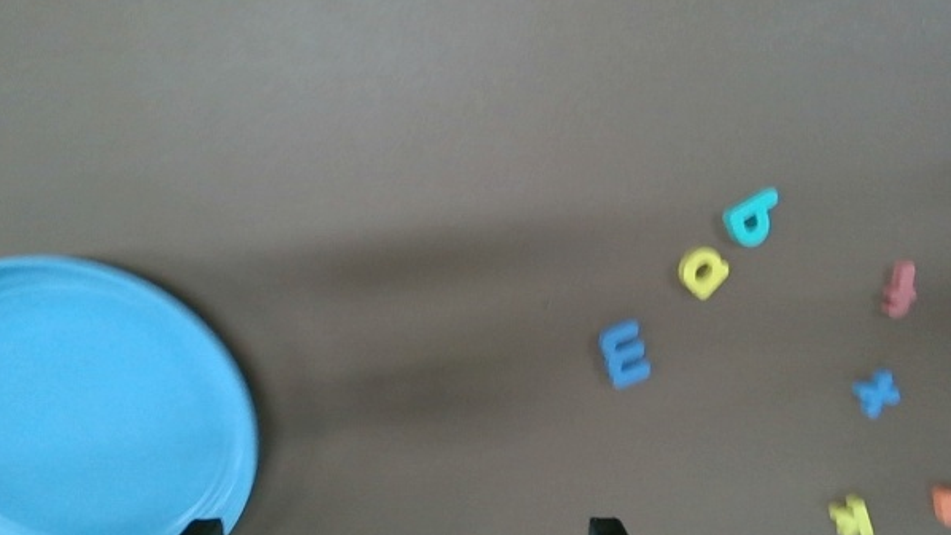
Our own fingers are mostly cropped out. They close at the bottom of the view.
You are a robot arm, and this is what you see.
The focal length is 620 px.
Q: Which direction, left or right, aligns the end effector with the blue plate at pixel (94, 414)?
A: left
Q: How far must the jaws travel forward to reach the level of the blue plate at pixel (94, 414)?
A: roughly 17 cm
